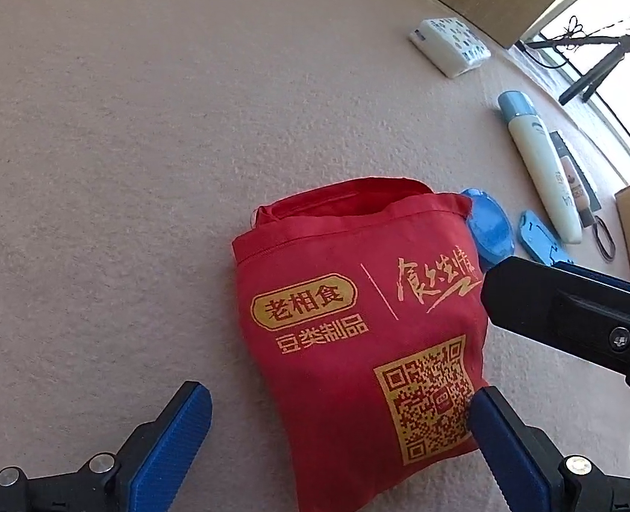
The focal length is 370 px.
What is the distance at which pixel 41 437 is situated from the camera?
8.8 cm

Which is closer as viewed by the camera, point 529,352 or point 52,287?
point 52,287

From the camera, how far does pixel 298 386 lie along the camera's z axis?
0.106 meters

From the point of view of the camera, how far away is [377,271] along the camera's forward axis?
0.394 ft

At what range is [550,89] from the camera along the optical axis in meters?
0.430

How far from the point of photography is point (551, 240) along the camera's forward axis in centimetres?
24.1

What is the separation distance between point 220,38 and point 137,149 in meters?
0.094

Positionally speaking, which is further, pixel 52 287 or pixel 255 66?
pixel 255 66

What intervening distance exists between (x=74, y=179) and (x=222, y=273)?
74 millimetres

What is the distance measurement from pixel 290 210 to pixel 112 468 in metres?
0.104

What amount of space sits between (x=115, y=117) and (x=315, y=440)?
0.154 metres

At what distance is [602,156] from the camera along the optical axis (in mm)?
436

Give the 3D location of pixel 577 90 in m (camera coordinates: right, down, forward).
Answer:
(0.375, -0.253, 0.402)

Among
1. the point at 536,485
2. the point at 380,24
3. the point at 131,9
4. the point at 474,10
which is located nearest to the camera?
the point at 536,485

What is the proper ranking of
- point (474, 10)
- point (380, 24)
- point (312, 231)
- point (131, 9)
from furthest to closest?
point (474, 10) > point (380, 24) > point (131, 9) > point (312, 231)

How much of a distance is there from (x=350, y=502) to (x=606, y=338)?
3.67 inches

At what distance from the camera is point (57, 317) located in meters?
0.106

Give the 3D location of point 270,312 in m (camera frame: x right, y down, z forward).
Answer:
(-0.014, 0.017, 0.115)

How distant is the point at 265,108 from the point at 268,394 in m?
0.134

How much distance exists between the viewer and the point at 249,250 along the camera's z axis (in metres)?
0.126

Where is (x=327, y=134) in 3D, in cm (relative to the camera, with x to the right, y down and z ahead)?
(0.6, -6.4, 18.7)

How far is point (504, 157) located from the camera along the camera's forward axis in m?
0.262
